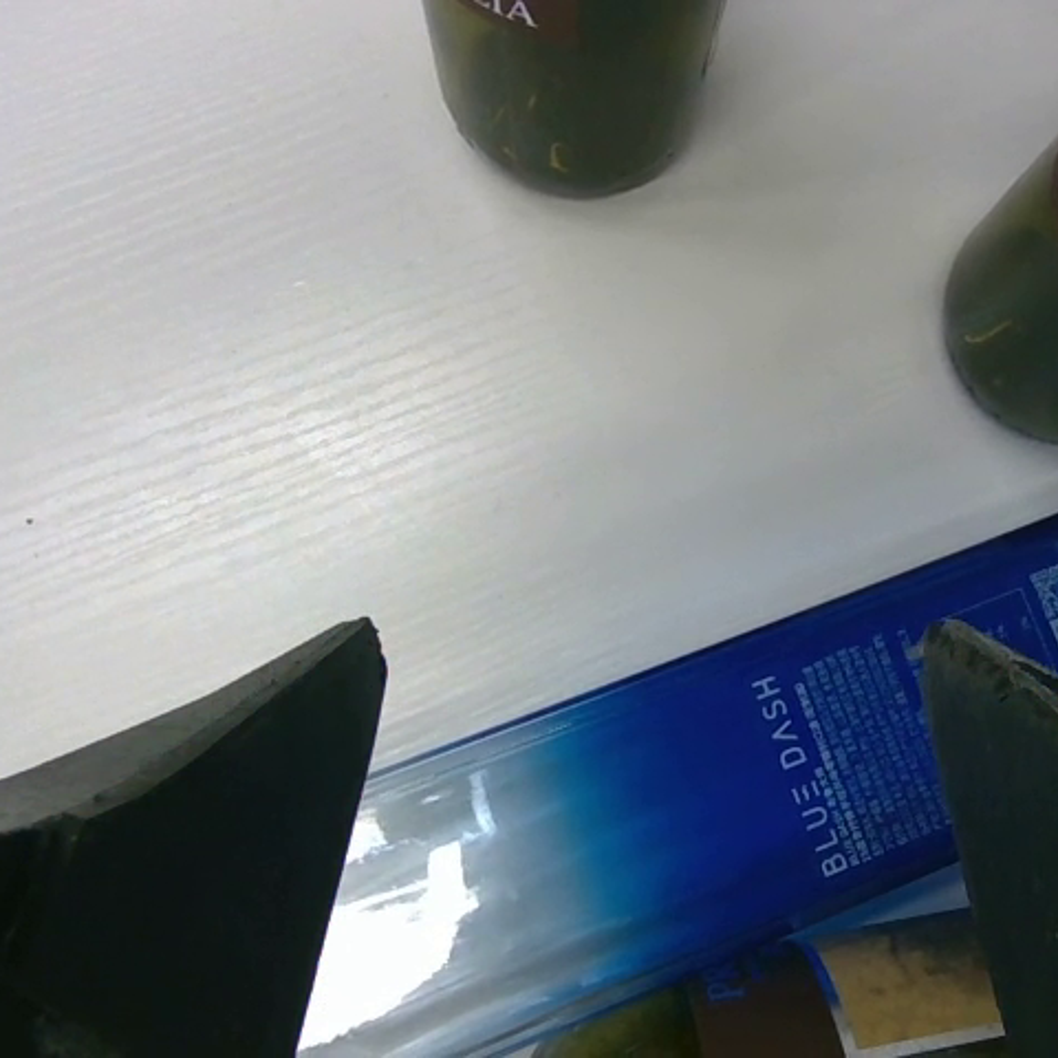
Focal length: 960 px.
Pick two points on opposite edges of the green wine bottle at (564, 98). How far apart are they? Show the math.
True span ≈ 6.6 cm
Edges: (444, 98), (697, 98)
Apparent span = 697 - 444 = 253 px
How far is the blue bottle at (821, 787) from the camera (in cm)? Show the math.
True span ≈ 5.8 cm
Edges: (756, 632), (868, 898)
Apparent span = √((868 - 756)² + (898 - 632)²) = 289 px
Depth = focal length · true span / apparent span = 960 · 5.8 / 289 = 19.3 cm
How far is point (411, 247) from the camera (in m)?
0.26
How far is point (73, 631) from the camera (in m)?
0.24
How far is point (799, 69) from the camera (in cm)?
28.5
